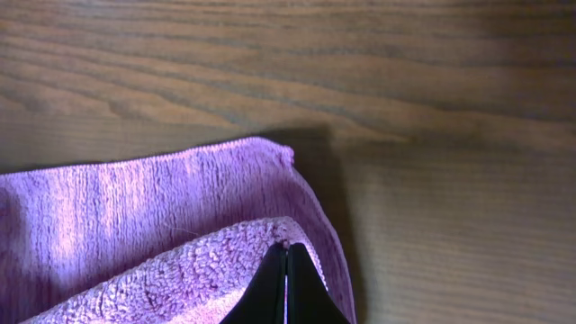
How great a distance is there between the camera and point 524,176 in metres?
0.156

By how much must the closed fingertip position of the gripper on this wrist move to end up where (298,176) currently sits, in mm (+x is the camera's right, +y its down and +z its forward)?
(8, -25, 84)

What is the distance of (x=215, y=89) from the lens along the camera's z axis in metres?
0.196

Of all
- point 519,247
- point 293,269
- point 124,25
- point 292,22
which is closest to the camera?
point 293,269

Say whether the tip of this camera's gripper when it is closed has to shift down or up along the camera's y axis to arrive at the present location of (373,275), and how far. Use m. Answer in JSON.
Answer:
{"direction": "down", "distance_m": 0.032}

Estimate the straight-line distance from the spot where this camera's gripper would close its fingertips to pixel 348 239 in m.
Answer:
0.087

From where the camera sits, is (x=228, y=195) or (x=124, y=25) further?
(x=124, y=25)

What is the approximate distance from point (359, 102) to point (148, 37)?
0.157m

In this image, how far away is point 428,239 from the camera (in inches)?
6.44

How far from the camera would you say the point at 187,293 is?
0.150m

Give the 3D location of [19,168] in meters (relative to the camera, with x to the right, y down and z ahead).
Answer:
(-0.207, 0.006, 0.225)

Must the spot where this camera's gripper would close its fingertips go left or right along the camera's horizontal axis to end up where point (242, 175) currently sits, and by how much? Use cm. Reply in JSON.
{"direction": "left", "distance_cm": 2.7}

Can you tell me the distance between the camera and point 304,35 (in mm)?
186

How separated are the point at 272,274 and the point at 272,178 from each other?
0.113 metres

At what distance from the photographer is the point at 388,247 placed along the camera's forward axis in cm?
16.8

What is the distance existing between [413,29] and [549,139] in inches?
3.74

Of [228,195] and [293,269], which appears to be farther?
[228,195]

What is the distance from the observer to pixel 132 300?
0.514 ft

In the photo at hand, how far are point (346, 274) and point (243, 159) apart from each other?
0.304 feet

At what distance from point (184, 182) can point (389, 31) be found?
0.528 ft

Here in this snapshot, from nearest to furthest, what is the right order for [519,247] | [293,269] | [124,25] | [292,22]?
[293,269], [519,247], [292,22], [124,25]

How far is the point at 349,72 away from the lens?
179 mm

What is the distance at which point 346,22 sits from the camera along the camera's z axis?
7.13 inches

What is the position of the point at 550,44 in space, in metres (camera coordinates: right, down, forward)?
(0.145, -0.063, 0.158)

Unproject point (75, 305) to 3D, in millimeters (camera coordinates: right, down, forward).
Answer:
(-123, 85, 169)

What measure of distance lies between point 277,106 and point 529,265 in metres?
0.165
